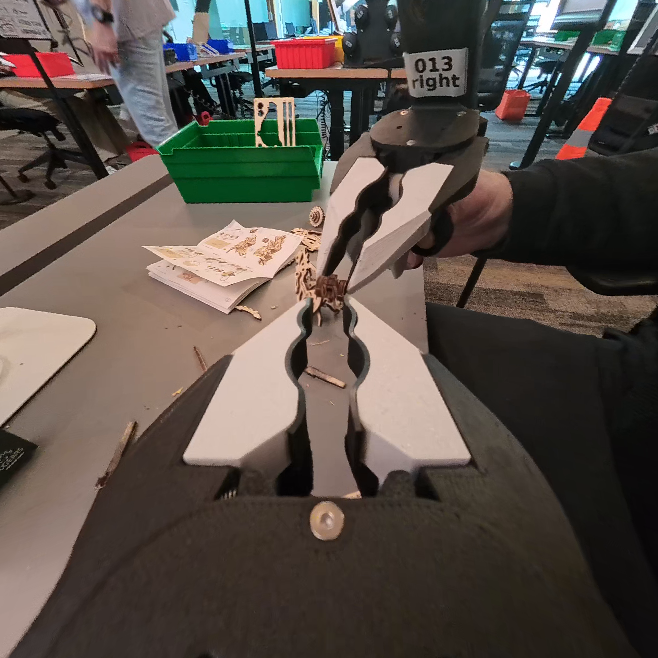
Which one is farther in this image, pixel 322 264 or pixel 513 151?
pixel 513 151

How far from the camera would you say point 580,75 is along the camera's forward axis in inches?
134.94

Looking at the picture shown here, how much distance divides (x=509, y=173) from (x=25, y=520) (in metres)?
0.48

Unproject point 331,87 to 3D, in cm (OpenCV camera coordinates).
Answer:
(1.2, -128.7, 147.4)

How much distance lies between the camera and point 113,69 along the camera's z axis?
4.970 ft

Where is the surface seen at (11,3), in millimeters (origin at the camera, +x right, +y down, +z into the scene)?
(-1193, -1220, 1036)

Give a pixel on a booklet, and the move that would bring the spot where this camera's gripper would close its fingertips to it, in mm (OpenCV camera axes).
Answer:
[228,263], offset (-148, -80, 252)

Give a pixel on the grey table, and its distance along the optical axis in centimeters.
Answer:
(106,285), 39.5 centimeters

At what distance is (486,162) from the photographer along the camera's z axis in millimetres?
2635

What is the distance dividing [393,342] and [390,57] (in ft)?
6.48

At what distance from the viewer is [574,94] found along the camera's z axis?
3.22 metres

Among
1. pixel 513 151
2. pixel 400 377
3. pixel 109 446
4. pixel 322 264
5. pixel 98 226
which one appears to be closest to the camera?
pixel 400 377

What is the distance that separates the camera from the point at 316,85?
149.0 cm

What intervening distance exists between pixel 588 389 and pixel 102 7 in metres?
2.21

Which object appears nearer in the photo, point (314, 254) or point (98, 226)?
point (314, 254)

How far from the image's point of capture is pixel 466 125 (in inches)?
7.06

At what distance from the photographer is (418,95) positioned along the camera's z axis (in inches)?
7.86

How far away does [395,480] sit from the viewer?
0.191ft

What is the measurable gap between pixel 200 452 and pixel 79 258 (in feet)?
1.79
